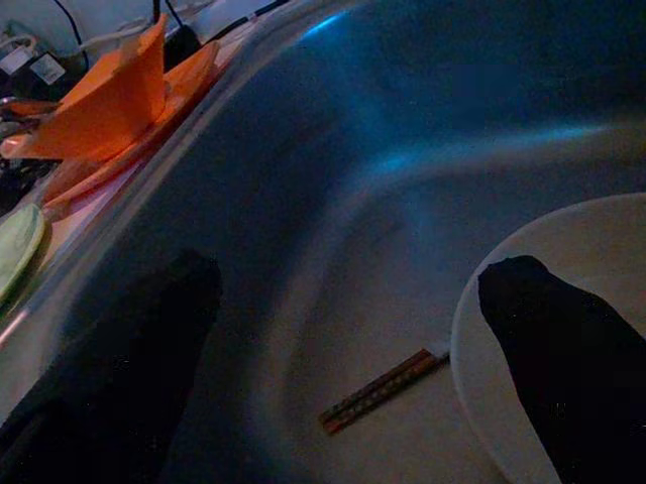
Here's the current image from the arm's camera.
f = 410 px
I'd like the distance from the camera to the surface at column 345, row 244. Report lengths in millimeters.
403 mm

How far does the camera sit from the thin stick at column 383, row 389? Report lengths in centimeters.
28.4 cm

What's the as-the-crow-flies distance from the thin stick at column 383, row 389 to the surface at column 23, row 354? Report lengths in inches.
8.7 in

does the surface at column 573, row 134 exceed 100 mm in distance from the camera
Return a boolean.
true

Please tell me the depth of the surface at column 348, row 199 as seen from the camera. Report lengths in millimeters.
418 mm

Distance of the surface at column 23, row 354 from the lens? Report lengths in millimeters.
221 mm

